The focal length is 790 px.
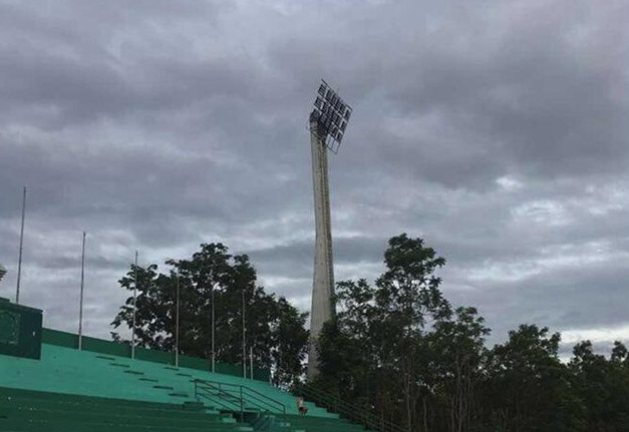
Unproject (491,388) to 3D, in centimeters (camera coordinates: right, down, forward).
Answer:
(885, 865, 3970)

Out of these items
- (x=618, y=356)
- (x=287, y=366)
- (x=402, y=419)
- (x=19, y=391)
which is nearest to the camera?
(x=19, y=391)

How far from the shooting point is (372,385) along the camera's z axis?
3740 centimetres

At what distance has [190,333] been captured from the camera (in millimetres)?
45754

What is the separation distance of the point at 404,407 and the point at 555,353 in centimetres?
897

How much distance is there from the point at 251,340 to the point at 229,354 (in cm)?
147

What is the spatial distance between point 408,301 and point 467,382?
493 centimetres

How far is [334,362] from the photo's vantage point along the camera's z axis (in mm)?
38551

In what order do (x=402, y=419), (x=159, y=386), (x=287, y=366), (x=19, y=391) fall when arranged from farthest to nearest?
1. (x=287, y=366)
2. (x=402, y=419)
3. (x=159, y=386)
4. (x=19, y=391)

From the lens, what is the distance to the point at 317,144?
152ft

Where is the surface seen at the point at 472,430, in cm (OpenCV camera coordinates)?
(754, 1028, 3795)

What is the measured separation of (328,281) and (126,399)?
2108 cm

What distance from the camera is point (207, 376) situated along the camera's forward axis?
3388 cm

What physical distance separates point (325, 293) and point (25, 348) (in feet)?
74.5

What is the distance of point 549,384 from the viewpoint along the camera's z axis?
4004 cm

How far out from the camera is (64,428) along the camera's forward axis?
1688 centimetres

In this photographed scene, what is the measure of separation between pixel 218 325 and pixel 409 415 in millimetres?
13899

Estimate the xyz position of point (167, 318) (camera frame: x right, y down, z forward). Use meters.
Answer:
(-9.03, 6.26, 48.44)

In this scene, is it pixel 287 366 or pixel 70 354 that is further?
pixel 287 366

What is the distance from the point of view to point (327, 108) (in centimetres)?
4745

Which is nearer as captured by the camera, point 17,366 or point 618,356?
point 17,366

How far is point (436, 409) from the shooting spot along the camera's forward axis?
3866 centimetres
